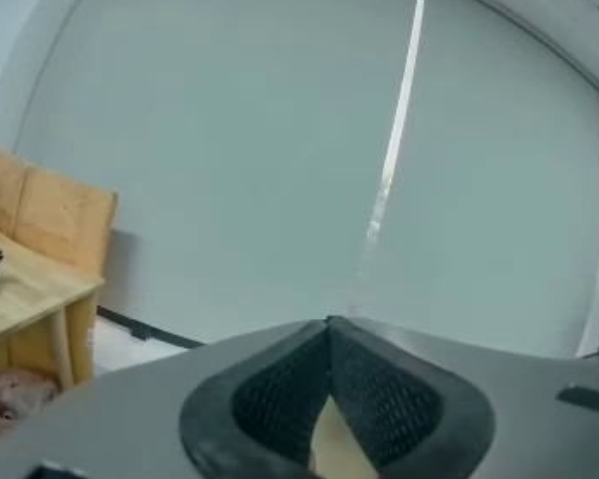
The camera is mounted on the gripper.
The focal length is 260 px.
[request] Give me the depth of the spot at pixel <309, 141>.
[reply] Approximately 95.9 centimeters.
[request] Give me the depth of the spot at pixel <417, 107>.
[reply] Approximately 96.5 centimeters.
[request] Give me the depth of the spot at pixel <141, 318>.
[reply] Approximately 101.1 centimeters.
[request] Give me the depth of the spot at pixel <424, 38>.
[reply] Approximately 92.2 centimeters.
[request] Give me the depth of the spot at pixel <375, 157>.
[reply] Approximately 98.2 centimeters.
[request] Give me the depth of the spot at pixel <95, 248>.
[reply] Approximately 74.9 centimeters.
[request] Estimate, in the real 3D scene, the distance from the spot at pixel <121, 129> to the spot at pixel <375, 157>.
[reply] Approximately 106.2 centimeters.
